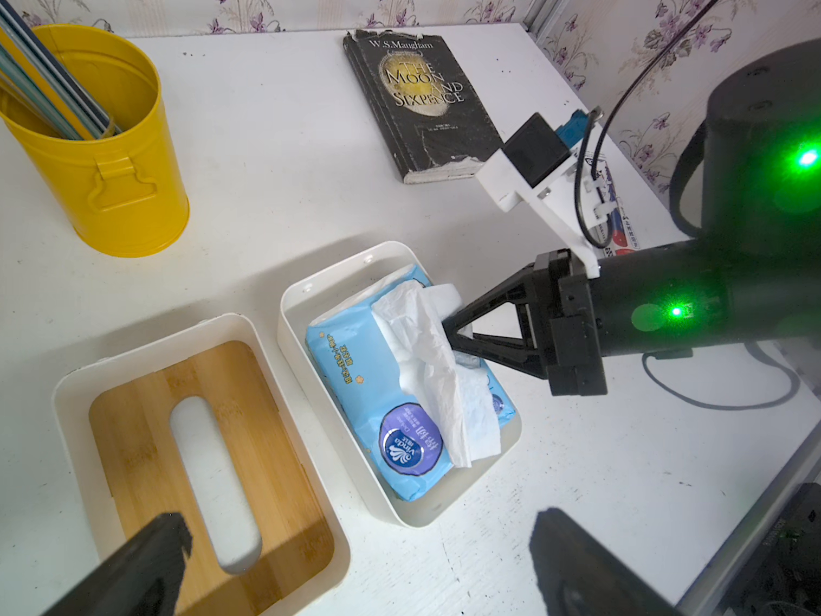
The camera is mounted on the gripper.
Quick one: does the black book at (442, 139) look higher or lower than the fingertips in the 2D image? The black book at (442, 139) is higher in the 2D image.
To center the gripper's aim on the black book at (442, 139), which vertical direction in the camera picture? Up, in its own frame.
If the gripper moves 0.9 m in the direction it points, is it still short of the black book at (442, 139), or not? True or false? False.
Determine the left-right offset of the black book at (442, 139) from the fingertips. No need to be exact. About 0.10 m to the right, I think.
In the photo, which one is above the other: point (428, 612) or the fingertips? In the photo, the fingertips are above point (428, 612).
